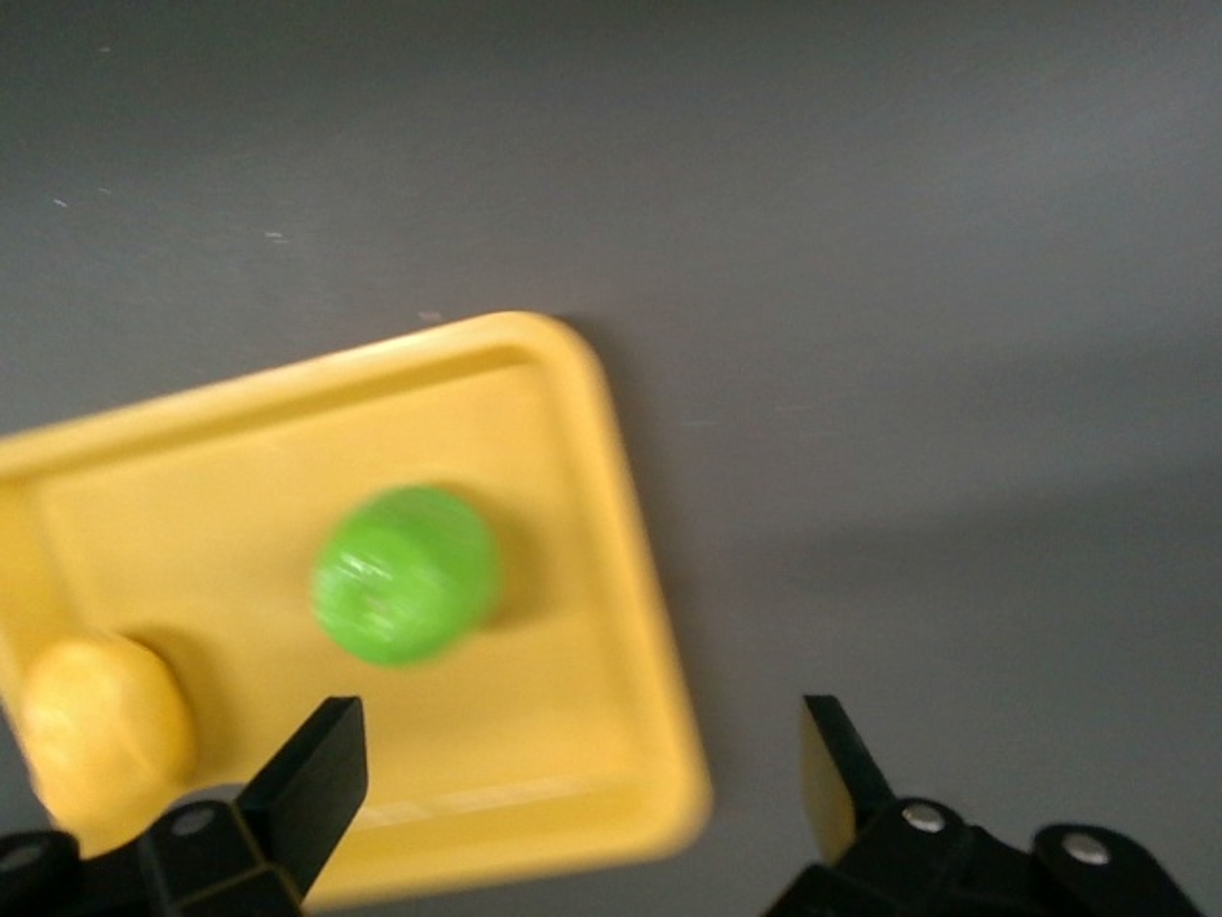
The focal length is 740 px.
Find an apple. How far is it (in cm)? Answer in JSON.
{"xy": [403, 574], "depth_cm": 27.8}
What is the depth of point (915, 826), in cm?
10.1
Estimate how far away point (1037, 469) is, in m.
0.329
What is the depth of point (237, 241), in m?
0.334
